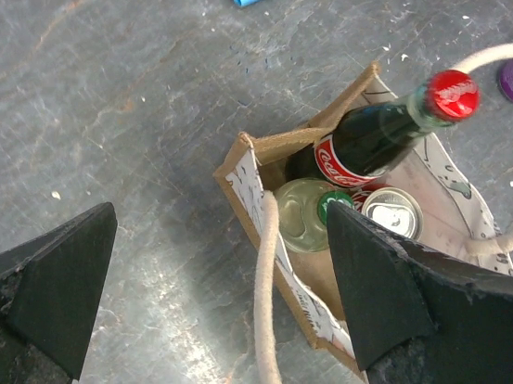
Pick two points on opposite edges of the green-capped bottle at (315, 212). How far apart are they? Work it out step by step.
True span ≈ 5.8 cm
Endpoints: (311, 179), (321, 251)
Span in the image = √((321 − 311)² + (251 − 179)²) = 73 px
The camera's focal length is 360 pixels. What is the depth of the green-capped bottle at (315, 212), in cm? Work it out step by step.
Distance from the camera = focal length × true span / span in the image = 360 × 5.8 / 73 = 28.6 cm
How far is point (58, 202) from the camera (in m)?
0.39
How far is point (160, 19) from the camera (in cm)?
44.5
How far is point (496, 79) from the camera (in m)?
0.46
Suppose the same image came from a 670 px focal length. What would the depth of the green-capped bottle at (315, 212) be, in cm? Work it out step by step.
Distance from the camera = focal length × true span / span in the image = 670 × 5.8 / 73 = 53.2 cm
